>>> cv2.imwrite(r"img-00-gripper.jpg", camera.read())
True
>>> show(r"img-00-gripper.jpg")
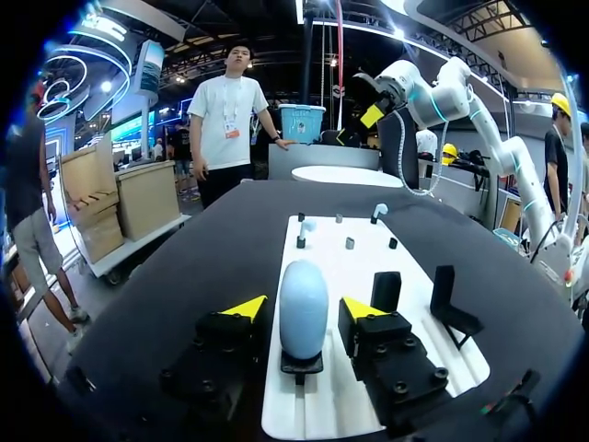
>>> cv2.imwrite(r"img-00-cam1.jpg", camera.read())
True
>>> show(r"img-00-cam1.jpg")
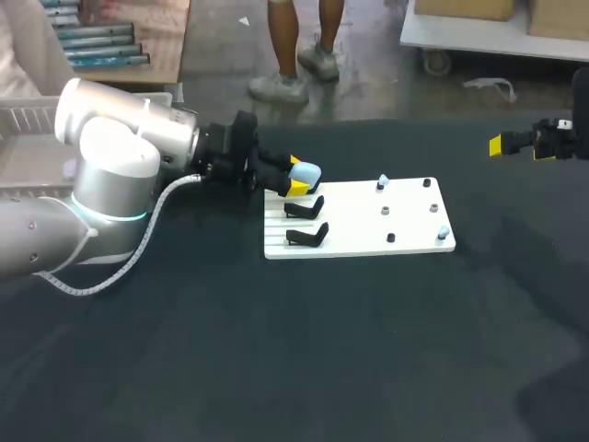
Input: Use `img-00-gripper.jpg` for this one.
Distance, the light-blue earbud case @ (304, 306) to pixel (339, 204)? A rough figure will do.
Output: About 355mm.
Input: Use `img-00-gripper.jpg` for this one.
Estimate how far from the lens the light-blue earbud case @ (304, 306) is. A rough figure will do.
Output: About 77mm.
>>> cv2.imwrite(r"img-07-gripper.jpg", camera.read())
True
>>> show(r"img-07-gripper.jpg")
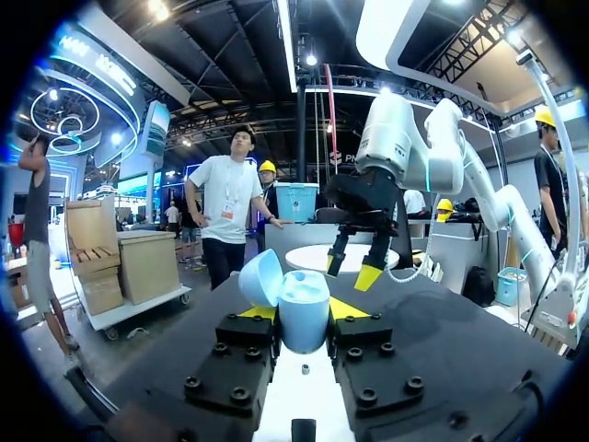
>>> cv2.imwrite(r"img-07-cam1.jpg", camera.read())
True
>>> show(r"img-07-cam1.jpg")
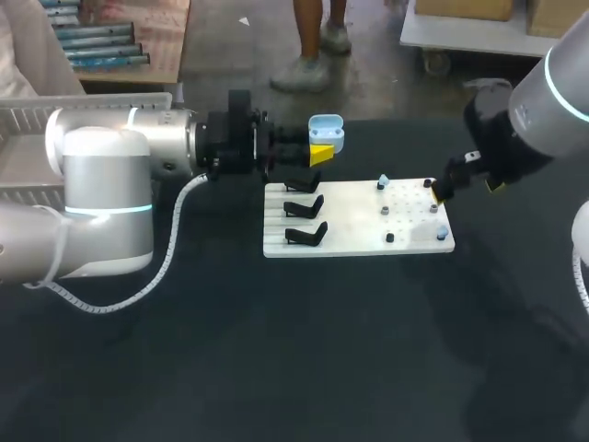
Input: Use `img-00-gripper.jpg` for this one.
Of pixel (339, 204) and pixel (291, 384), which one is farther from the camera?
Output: Pixel (339, 204).
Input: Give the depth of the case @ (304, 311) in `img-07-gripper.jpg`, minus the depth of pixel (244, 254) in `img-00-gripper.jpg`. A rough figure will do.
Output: -135mm.
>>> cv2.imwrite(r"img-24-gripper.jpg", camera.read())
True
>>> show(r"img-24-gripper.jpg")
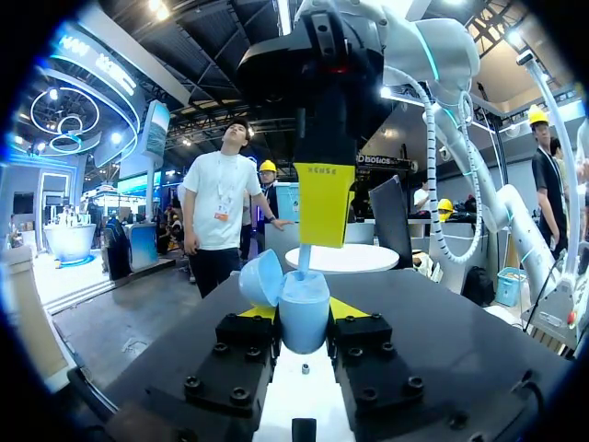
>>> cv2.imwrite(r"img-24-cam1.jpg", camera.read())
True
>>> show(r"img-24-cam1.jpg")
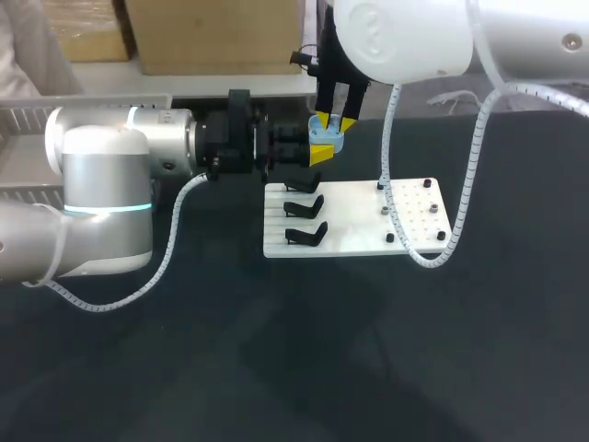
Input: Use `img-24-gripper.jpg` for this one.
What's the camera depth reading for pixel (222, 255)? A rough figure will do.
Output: About 1019mm.
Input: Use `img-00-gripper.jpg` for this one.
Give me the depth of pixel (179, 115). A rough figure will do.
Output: About 4450mm.
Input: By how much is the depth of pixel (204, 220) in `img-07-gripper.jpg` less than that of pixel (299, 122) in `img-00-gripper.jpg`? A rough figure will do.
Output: 247mm.
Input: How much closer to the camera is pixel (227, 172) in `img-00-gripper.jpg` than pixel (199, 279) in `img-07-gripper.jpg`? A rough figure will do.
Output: 1348mm.
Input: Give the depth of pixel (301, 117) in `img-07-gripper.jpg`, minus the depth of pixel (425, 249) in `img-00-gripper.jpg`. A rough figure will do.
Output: 2588mm.
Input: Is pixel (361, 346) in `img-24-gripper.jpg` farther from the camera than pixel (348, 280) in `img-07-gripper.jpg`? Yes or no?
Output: No.
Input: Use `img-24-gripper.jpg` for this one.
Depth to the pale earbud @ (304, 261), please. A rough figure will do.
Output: About 101mm.
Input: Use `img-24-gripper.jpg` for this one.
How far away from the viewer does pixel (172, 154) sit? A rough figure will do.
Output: About 5380mm.
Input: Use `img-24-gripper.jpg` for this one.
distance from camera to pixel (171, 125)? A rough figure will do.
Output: About 4867mm.
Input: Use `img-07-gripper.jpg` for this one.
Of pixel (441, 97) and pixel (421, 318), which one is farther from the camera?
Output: Pixel (441, 97).
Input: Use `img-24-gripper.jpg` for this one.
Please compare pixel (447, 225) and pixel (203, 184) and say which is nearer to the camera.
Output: Pixel (203, 184).
